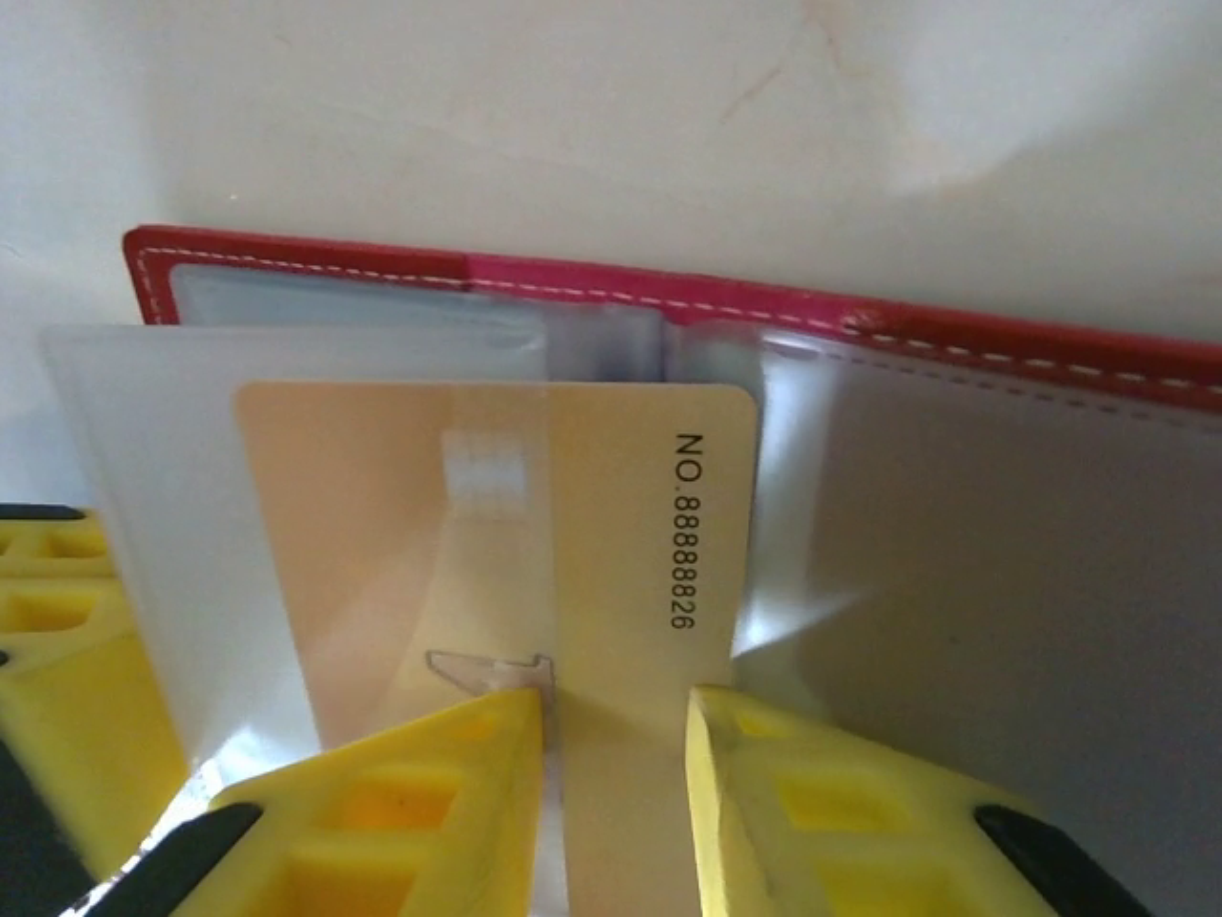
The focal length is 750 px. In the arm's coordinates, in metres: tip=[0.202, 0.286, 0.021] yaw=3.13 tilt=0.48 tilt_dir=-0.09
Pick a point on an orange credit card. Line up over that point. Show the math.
Orange credit card: at (497, 518)
Where the gripper would land: (618, 727)
Offset right in the picture ≈ -0.014 m
Offset up in the picture ≈ 0.028 m
Picture right, in the arm's axes = (cos(yaw), sin(yaw)) = (cos(3.13), sin(3.13)) = (-1.000, 0.012)
Picture up, in the arm's axes = (-sin(yaw), cos(yaw)) = (-0.012, -1.000)
Move = offset right × picture right + offset up × picture up = -0.014 × (-1.000, 0.012) + 0.028 × (-0.012, -1.000) = (0.014, -0.028) m
New position = tip + move = (0.202, 0.286) + (0.014, -0.028) = (0.216, 0.258) m
Distance to move = √(0.014² + (-0.028)²) = 0.031 m
Already lined up (within 0.02 m)? 0.031 ≥ 0.02, so no
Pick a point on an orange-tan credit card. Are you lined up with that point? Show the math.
Orange-tan credit card: at (365, 554)
Where the gripper would land: (618, 727)
Offset right in the picture ≈ -0.031 m
Offset up in the picture ≈ 0.020 m
Picture right, in the arm's axes = (cos(yaw), sin(yaw)) = (cos(3.13), sin(3.13)) = (-1.000, 0.012)
Picture up, in the arm's axes = (-sin(yaw), cos(yaw)) = (-0.012, -1.000)
Move = offset right × picture right + offset up × picture up = -0.031 × (-1.000, 0.012) + 0.020 × (-0.012, -1.000) = (0.031, -0.020) m
New position = tip + move = (0.202, 0.286) + (0.031, -0.020) = (0.233, 0.266) m
Distance to move = √(0.031² + (-0.020)²) = 0.037 m
Lined up (within 0.02 m)? 0.037 ≥ 0.02, so no
